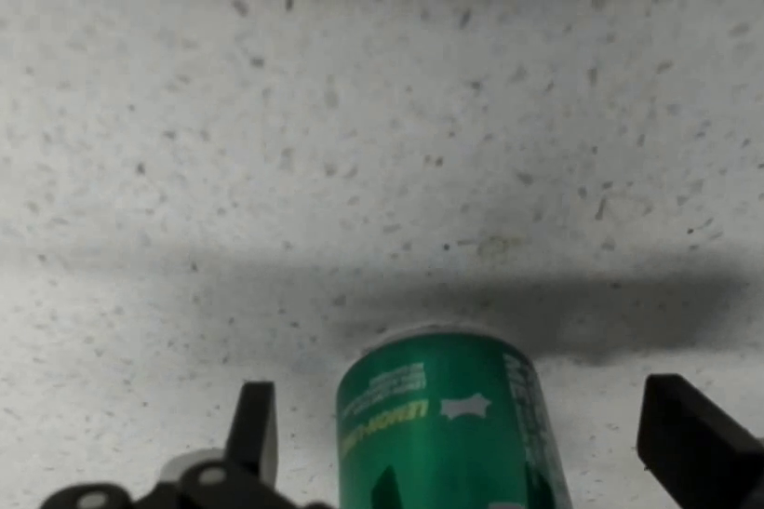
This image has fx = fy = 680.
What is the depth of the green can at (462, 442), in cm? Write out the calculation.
True span ≈ 5.4 cm
Endpoints: (336, 452), (554, 436)
Span in pixels = √((554 - 336)² + (452 - 436)²) = 219 px
Depth = focal length × true span / span in pixels = 680 × 5.4 / 219 = 16.8 cm
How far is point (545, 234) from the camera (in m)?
0.156
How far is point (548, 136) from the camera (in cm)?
13.6
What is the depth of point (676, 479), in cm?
14.5
